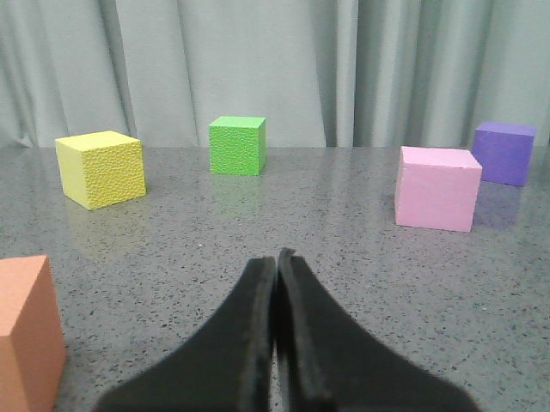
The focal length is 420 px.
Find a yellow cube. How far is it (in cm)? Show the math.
Location: (100, 167)
Opposite edges: (60, 176), (143, 163)
Apparent size = √((143 − 60)² + (176 − 163)²) = 84 px
Actual size ≈ 8.5 cm
Depth = focal length × actual size / apparent size = 420 × 8.5 / 84 = 42.5 cm
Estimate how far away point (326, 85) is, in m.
0.639
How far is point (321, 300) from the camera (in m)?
0.092
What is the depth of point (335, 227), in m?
0.375
